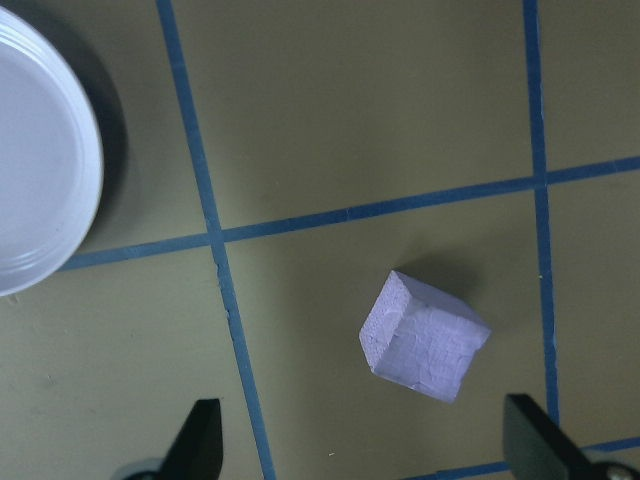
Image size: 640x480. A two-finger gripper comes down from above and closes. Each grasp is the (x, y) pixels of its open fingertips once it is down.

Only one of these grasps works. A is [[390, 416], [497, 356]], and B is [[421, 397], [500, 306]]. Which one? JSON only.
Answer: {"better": "B", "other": "slips"}

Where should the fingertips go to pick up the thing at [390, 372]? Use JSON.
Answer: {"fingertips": [[394, 384], [440, 274]]}

